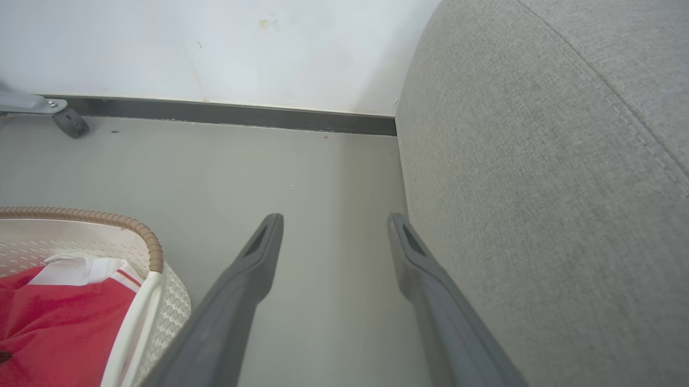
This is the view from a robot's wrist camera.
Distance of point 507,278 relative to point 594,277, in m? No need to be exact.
Just about 0.04 m.
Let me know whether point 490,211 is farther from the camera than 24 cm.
No
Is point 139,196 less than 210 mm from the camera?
No
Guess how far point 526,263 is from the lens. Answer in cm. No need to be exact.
It's 14 cm away.
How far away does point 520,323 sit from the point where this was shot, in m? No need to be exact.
0.13 m or so.
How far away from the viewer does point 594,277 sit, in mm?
About 105 mm.
